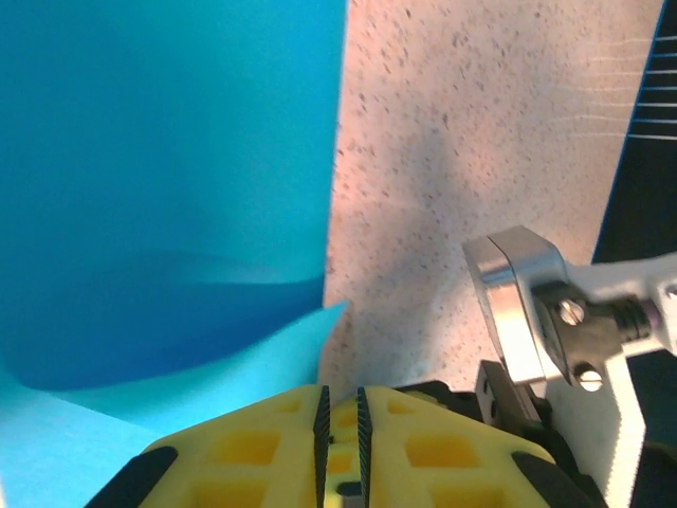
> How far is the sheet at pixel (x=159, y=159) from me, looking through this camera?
9.7 cm
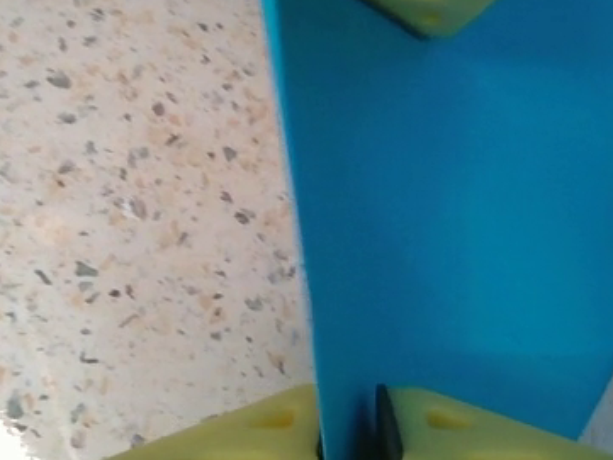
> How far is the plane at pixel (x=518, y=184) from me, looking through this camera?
12.2 cm
